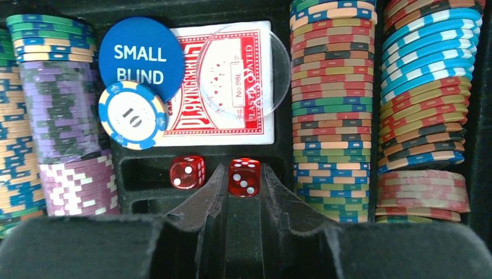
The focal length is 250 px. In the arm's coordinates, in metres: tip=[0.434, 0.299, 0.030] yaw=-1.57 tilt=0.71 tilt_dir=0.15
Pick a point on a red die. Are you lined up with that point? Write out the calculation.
Red die: pixel (244, 180)
Spot straight below the gripper: (245, 168)
Error right in the picture ≈ 0.001 m
Error up in the picture ≈ -0.004 m
Picture right, in the arm's axes = (cos(yaw), sin(yaw)) = (cos(-1.57), sin(-1.57)) = (0.001, -1.000)
Picture up, in the arm's axes = (-sin(yaw), cos(yaw)) = (1.000, 0.001)
Move = error right · picture right + error up · picture up = 0.001 · (0.001, -1.000) + (-0.004) · (1.000, 0.001) = (-0.004, -0.001) m
Goal = tip + move = (0.434, 0.299) + (-0.004, -0.001) = (0.430, 0.298) m
Distance to move = √((-0.004)² + (-0.001)²) = 0.004 m
Lined up (within 0.02 m)? 0.004 < 0.02, so yes
